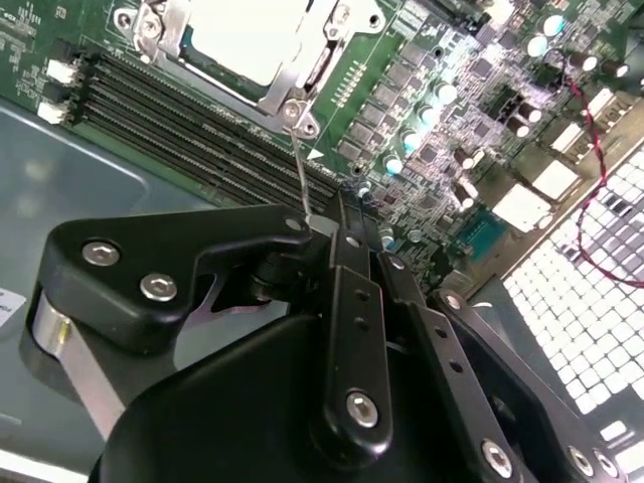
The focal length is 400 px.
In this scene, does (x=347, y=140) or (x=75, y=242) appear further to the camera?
(x=347, y=140)

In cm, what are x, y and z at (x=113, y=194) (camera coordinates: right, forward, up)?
(-10.3, 19.8, 2.2)

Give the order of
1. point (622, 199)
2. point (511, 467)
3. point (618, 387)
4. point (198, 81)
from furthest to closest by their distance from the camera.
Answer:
point (198, 81) → point (622, 199) → point (618, 387) → point (511, 467)

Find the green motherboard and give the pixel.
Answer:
(423, 111)

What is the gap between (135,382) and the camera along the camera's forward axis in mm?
65

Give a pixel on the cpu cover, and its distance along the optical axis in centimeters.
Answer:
(304, 69), 17.8 centimeters

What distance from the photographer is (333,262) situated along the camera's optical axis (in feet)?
0.34

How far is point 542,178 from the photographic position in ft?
0.59

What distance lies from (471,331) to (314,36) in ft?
0.44

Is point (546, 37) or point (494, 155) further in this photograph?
point (494, 155)

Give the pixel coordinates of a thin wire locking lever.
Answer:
(300, 166)

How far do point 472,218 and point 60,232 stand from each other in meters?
0.20

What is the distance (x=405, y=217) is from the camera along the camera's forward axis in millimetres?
222

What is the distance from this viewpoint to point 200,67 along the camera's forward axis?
179 millimetres

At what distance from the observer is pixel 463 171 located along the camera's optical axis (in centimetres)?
20.7

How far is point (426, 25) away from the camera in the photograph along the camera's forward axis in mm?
173

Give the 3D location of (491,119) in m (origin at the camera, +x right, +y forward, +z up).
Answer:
(0.083, 0.193, 0.058)

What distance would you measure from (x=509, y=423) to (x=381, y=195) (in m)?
0.14

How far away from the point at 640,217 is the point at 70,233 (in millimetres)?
182

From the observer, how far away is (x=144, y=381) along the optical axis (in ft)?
0.22
